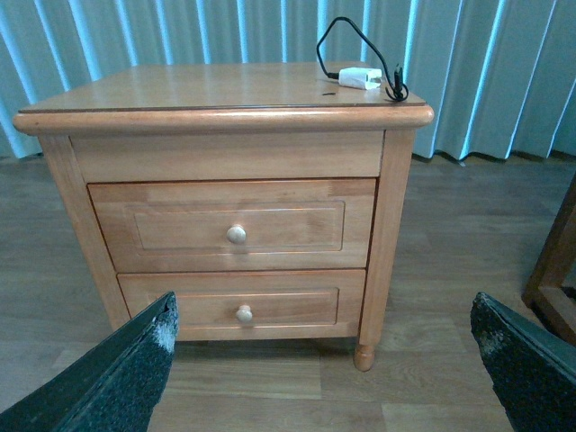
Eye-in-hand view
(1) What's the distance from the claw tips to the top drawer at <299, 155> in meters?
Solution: ~0.351m
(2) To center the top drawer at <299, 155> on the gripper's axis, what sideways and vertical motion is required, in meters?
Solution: 0.004m right and 0.080m down
